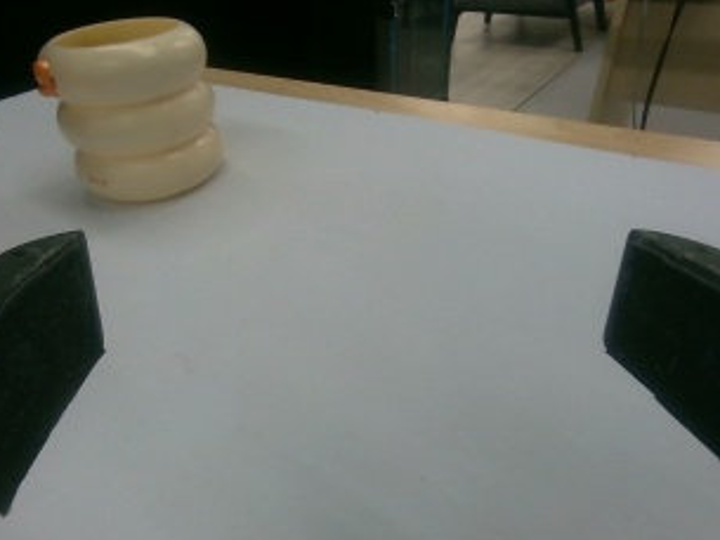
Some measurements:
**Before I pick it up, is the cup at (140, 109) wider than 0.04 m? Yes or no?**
yes

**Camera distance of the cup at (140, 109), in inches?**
12.0

